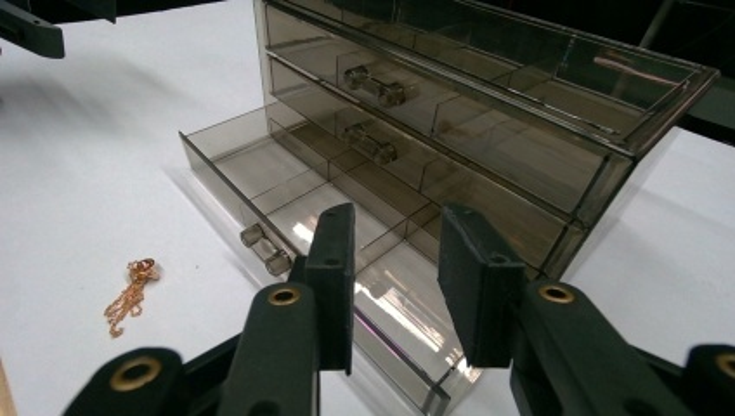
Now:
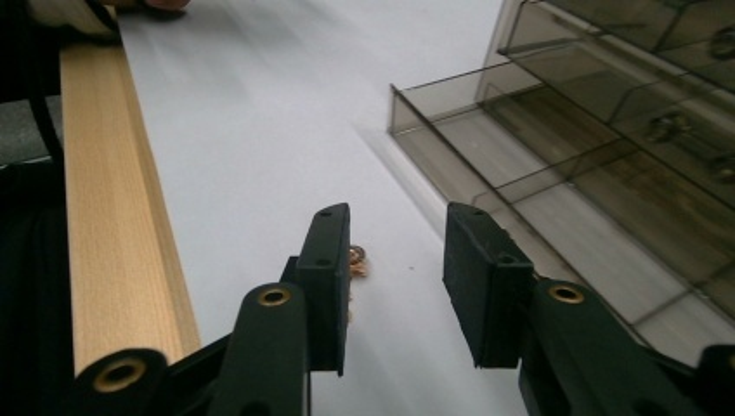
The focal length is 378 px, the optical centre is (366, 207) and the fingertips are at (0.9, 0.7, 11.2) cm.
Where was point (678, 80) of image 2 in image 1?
[360, 107]
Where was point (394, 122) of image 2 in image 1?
[192, 161]
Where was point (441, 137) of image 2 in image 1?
[218, 171]
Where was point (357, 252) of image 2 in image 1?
[148, 262]
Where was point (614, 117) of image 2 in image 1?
[335, 132]
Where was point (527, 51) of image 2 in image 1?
[286, 93]
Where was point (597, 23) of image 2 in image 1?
[314, 73]
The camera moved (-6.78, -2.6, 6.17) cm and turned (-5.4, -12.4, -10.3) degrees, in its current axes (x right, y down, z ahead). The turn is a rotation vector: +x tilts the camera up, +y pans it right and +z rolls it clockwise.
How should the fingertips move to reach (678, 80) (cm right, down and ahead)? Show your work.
Match in image 1: (360, 107)
Lens distortion: small
Without the rotation = (360, 107) rotated by (5.4, 12.4, 10.3) degrees = (466, 73)
Parallax in x = 466 − 678 = -212 px
Pixels from centre = 466 − 366 = 100 px
Depth = (focal length × move right − pixels from centre × move ahead) / parallax = (378 × (-6.78) − 100 × 6.17) / (-212) = (-2562.84 − 617) / (-212) = -3179.84 / (-212) = 15.0 cm
Right of the camera = (x − centre x) × depth / focal length = (678 − 366) × 15.0 / 378 = 12.4 cm
Down from the camera = (y − centre y) × depth / focal length = (80 − 207) × 15.0 / 378 = -5.0 cm
Offset = (right, down, depth) − fingertips = (12.4, -5.0, 15.0) − (0.9, 0.7, 11.2) = (11.5, -5.7, 3.8) cm
Would the fingertips close on that exact spot? no
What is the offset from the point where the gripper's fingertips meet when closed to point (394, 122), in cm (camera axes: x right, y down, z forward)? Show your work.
Match in image 1: (192, 161)
Lens distortion: small
Without the rotation = (192, 161) rotated by (5.4, 12.4, 10.3) degrees = (294, 107)
Parallax in x = 294 − 394 = -100 px
Pixels from centre = 294 − 366 = -72 px
Depth = (focal length × move right − pixels from centre × move ahead) / parallax = (378 × (-6.78) − (-72) × 6.17) / (-100) = (-2562.84 − (-444.24)) / (-100) = -2118.6 / (-100) = 21.2 cm
Right of the camera = (x − centre x) × depth / focal length = (394 − 366) × 21.2 / 378 = 1.6 cm
Down from the camera = (y − centre y) × depth / focal length = (122 − 207) × 21.2 / 378 = -4.8 cm
Offset = (right, down, depth) − fingertips = (1.6, -4.8, 21.2) − (0.9, 0.7, 11.2) = (0.7, -5.5, 10.0) cm
Would the fingertips close on that exact spot? no
